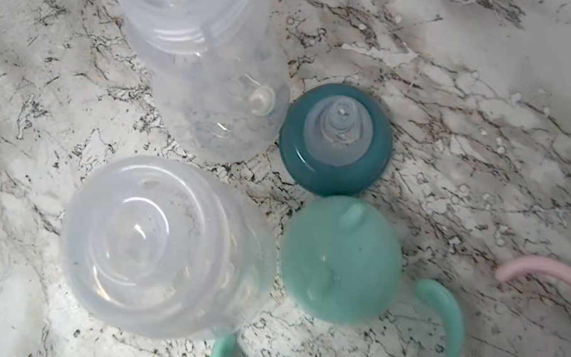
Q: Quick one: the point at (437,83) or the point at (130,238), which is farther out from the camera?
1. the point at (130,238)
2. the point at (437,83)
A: 2
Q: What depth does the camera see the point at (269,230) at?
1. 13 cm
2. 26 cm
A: 2
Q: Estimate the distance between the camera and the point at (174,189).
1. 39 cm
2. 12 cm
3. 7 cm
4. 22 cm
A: 2
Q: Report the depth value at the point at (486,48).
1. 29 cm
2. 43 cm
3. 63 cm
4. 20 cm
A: 1
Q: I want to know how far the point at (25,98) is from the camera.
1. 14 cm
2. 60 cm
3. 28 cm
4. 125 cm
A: 3
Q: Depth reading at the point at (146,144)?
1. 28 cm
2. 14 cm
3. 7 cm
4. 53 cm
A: 1
